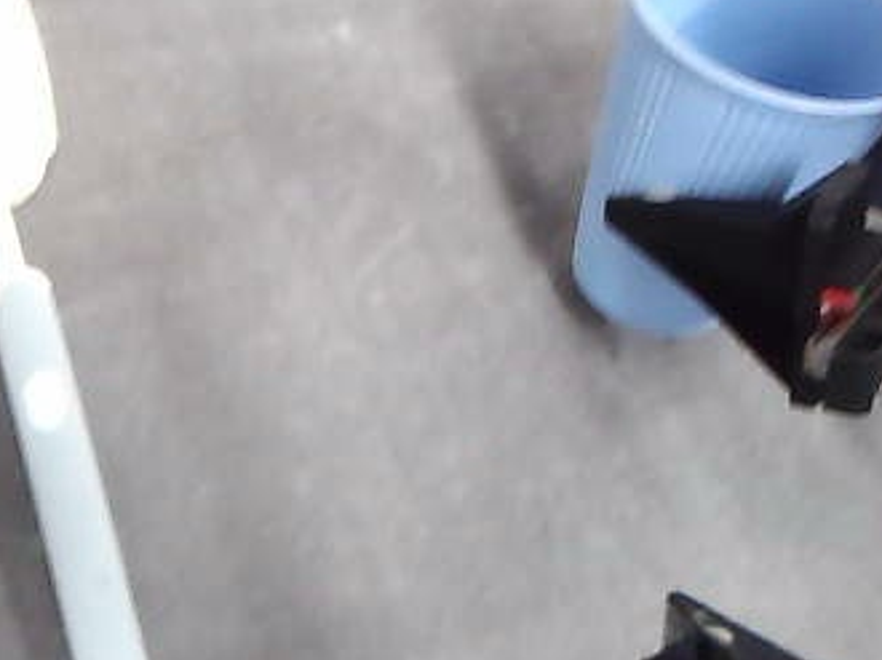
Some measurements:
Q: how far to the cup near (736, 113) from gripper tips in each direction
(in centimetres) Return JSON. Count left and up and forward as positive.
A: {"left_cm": -11.7, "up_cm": 2.7, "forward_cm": 22.6}
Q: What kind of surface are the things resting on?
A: A plain, mottled grey surface
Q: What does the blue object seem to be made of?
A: Plastic
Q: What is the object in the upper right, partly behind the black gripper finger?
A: It is a light blue cup with ribbed sides.
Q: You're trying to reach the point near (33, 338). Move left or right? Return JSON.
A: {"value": "left"}
